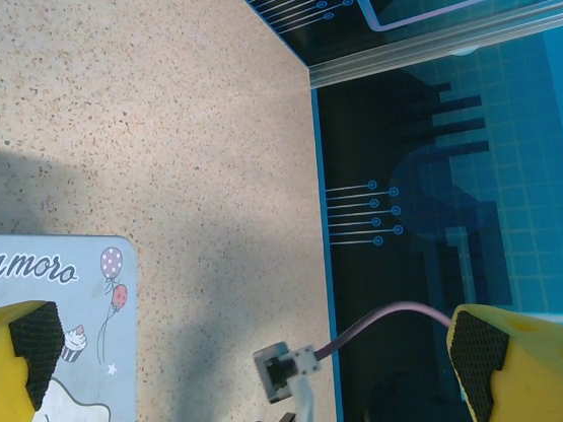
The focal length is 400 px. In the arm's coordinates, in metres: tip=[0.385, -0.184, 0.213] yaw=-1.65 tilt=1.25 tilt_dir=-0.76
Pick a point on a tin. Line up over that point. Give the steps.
Tin: at (23, 270)
Going straight down, the gripper lands: left of the image
Offset right in the image ≈ 0.019 m
Offset up in the image ≈ 0.022 m
Image right, in the arm's axes = (cos(yaw), sin(yaw)) = (cos(-1.65), sin(-1.65)) = (-0.079, -0.997)
Image up, in the arm's axes = (-sin(yaw), cos(yaw)) = (0.997, -0.079)
Move = offset right × image right + offset up × image up = 0.019 × (-0.079, -0.997) + 0.022 × (0.997, -0.079) = (0.020, -0.021) m
Target = tip + move = (0.385, -0.184) + (0.020, -0.021) = (0.405, -0.205) m
Distance to move = √(0.020² + (-0.021)²) = 0.029 m
Lined up before moving (within 0.02 m)? 0.029 ≥ 0.02, so no
